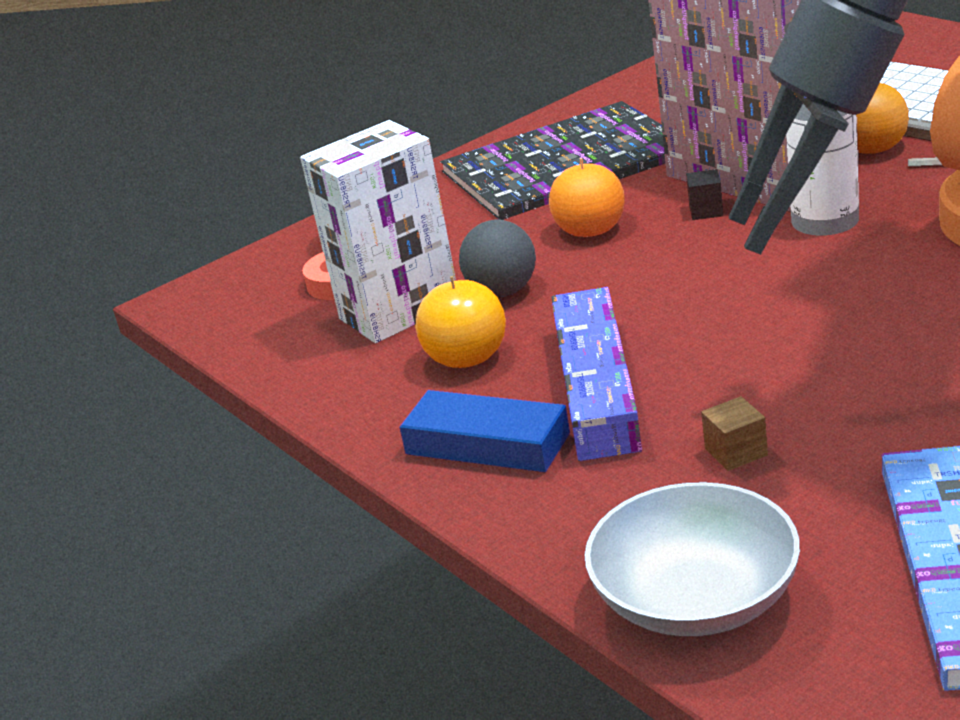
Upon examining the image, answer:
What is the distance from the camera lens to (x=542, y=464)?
105.8cm

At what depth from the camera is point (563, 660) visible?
1.869m

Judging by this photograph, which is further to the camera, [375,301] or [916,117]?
[916,117]

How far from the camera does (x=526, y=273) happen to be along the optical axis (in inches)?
49.69

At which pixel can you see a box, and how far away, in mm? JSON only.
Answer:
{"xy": [379, 226], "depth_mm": 1215}

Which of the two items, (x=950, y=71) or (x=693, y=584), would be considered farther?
(x=950, y=71)

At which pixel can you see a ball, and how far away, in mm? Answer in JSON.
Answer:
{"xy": [498, 257], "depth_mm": 1246}

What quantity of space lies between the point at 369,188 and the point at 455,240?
0.211 m

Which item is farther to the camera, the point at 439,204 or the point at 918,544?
the point at 439,204

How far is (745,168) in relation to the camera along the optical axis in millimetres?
1353

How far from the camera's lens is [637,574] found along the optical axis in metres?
0.945

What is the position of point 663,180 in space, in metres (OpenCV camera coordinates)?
(0.176, -0.172, 1.432)

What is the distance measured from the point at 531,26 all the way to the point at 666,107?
255.6 centimetres

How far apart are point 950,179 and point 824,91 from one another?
37.9cm

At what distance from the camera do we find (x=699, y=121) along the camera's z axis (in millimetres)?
1369

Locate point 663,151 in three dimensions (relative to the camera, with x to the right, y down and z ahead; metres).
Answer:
(0.179, -0.204, 1.459)

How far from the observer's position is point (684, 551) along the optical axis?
958 mm

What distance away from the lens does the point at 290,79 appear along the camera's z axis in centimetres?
382.3

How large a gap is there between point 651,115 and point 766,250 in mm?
334
